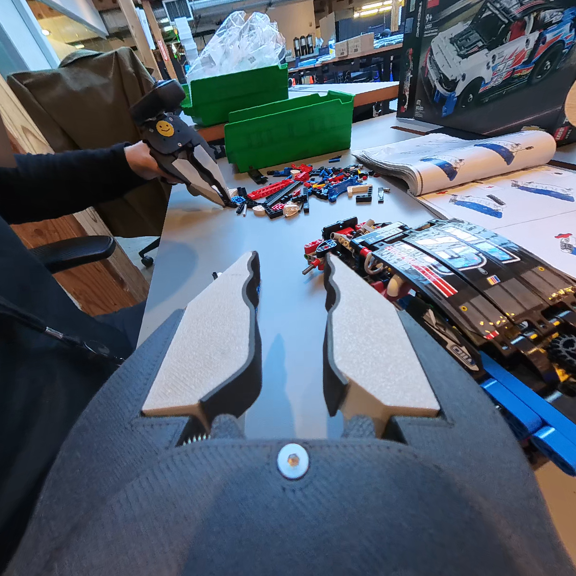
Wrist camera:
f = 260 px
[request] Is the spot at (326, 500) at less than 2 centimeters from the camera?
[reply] no
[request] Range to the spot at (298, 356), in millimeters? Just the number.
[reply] 210
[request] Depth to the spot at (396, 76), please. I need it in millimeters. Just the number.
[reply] 2872
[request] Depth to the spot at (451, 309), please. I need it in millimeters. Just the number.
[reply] 137
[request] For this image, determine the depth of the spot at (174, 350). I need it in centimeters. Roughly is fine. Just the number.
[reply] 8
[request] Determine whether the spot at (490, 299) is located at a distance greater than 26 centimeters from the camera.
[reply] no
